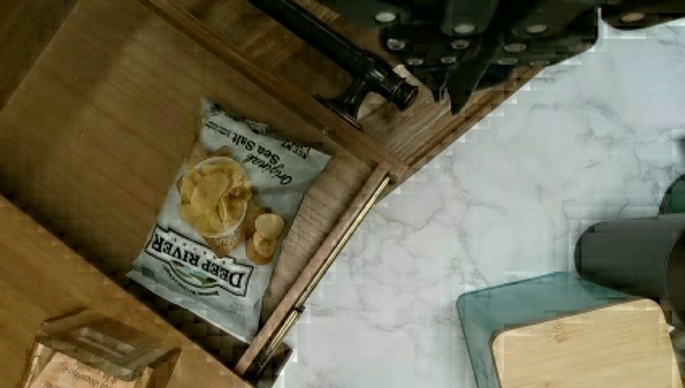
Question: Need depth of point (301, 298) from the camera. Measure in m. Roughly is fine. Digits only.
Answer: 0.40

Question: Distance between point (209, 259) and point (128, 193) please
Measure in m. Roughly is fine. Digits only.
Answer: 0.11

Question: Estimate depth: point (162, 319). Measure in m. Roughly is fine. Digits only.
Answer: 0.37

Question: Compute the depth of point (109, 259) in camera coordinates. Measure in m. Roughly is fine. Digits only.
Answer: 0.46

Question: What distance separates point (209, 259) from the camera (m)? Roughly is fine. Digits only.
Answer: 0.42

